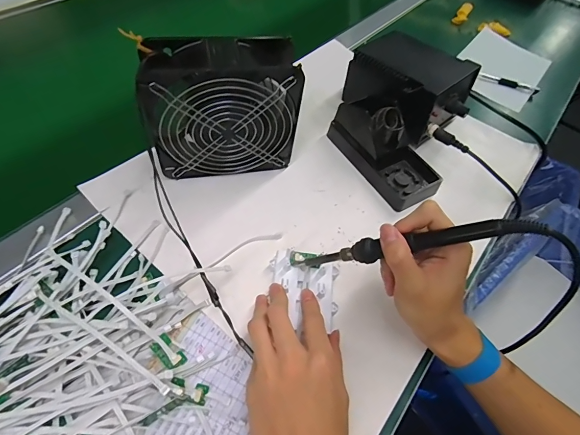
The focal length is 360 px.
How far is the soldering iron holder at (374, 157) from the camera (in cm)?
45.8
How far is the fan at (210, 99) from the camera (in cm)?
39.9
